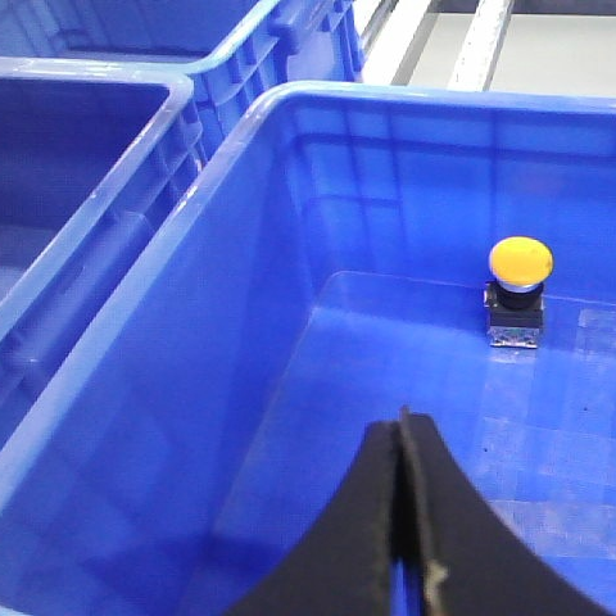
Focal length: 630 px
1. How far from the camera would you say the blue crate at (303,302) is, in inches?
17.4 inches
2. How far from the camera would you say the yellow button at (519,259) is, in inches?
14.6 inches
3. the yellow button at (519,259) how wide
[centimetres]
3.6 centimetres
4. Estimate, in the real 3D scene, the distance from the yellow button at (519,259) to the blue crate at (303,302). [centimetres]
15.8 centimetres
